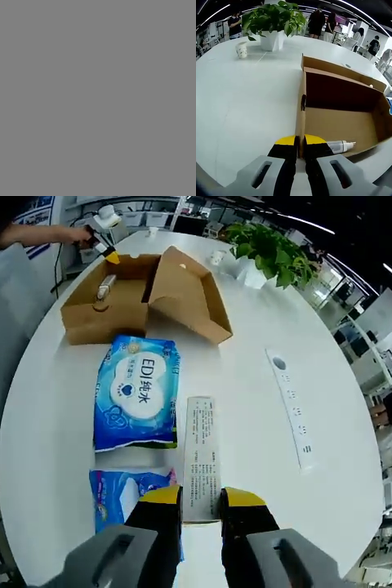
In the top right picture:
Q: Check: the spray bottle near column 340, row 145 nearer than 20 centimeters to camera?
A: yes
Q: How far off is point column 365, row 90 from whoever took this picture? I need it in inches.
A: 6.9 inches
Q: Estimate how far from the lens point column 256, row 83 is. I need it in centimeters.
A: 26.5 centimeters
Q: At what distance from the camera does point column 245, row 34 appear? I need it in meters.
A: 0.335 meters
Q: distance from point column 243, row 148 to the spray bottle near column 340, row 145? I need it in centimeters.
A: 21.0 centimeters
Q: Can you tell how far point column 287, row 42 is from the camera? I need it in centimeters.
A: 57.6 centimeters
